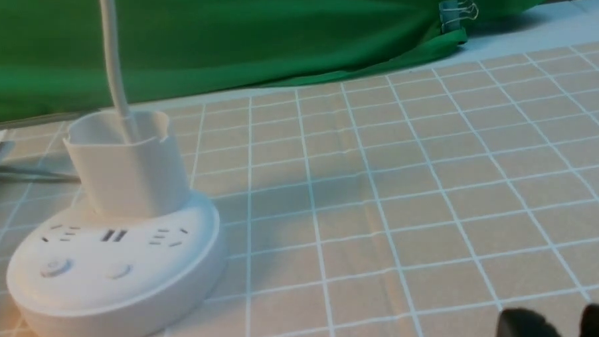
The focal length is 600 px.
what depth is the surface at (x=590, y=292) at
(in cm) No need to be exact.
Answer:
34 cm.
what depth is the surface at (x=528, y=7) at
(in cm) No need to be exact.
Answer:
66 cm.
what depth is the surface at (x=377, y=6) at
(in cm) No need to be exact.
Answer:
61 cm.
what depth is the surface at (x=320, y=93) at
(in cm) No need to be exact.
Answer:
60 cm.
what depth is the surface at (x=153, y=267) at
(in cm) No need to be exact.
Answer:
36 cm.
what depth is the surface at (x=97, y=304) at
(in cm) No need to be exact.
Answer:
34 cm.
